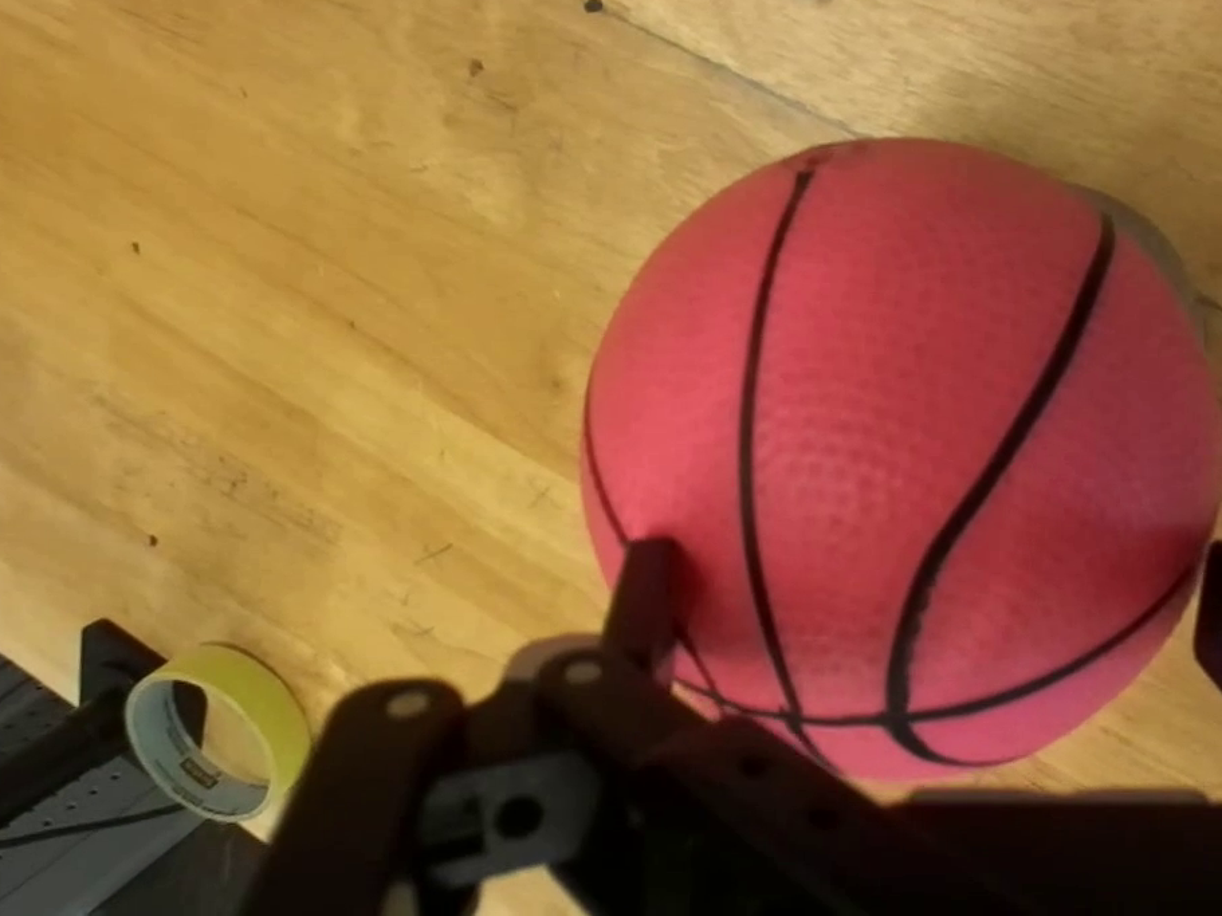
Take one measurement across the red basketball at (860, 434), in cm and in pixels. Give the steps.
Actual size ≈ 10.3 cm
Opposite edges: (613, 317), (1190, 590)
Size in the image = √((1190 − 613)² + (590 − 317)²) = 638 px
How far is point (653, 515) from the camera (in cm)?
15.2
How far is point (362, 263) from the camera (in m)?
0.355
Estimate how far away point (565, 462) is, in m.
0.351
